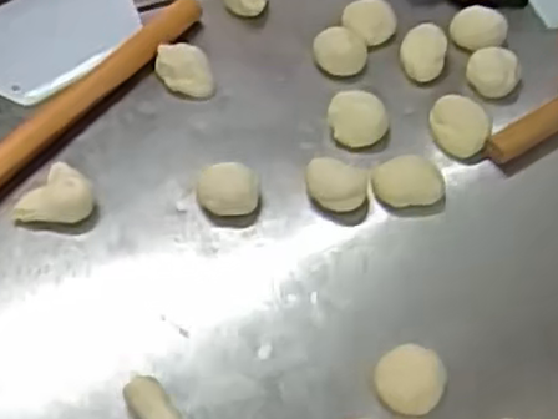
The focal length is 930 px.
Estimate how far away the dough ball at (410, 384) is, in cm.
68.0
